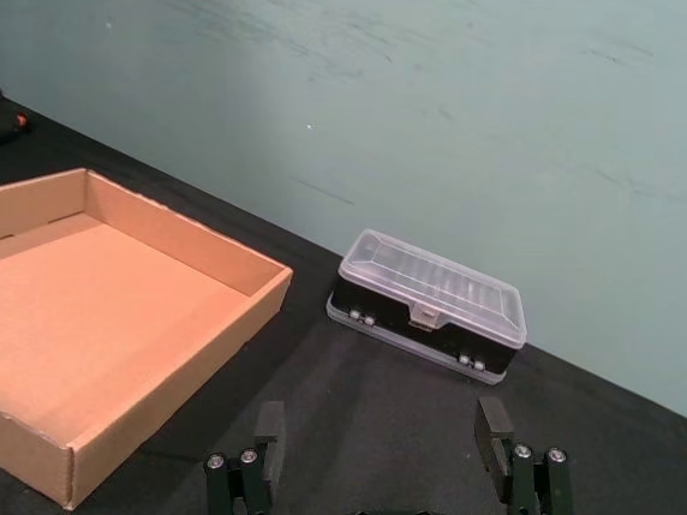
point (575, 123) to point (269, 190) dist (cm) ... 47.3
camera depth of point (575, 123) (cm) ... 60.5
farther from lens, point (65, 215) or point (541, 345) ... point (541, 345)
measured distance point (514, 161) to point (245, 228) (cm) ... 39.0
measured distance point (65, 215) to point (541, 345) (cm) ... 65.9
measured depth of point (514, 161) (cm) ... 64.9
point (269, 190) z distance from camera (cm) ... 80.4
